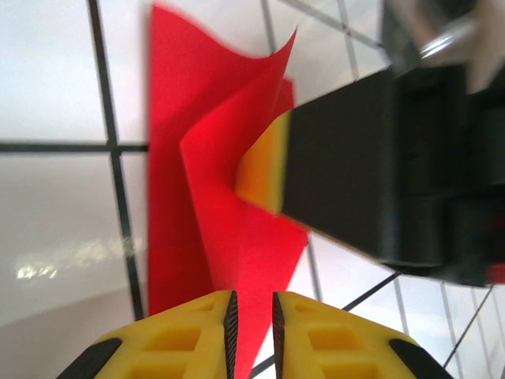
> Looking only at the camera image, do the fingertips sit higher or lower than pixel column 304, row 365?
higher
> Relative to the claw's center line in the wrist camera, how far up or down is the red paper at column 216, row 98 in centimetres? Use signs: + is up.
5
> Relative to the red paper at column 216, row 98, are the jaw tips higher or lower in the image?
lower
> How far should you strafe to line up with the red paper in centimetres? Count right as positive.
-2
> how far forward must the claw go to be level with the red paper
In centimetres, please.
8
